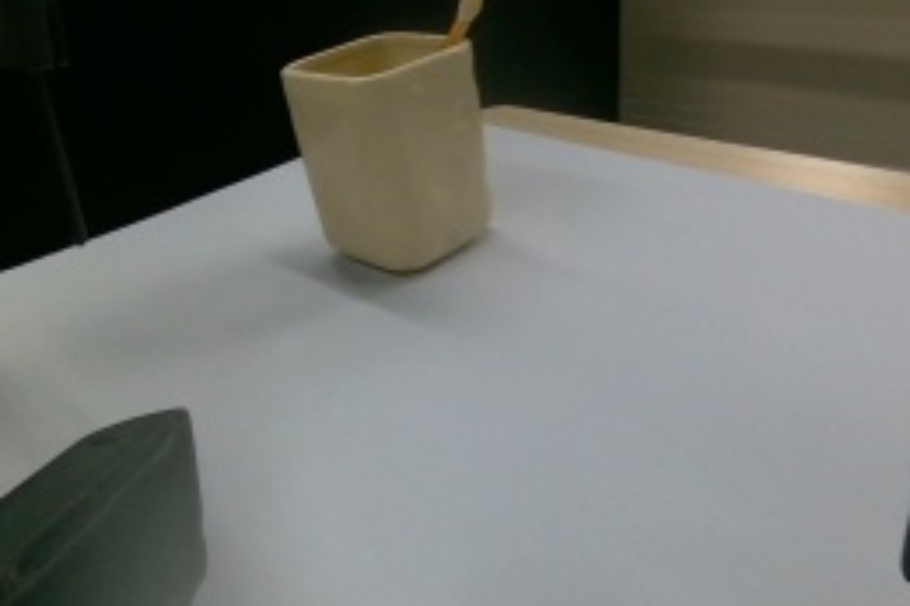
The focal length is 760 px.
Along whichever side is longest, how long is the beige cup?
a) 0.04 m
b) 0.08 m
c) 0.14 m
c
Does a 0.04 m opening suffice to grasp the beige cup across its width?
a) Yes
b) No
b
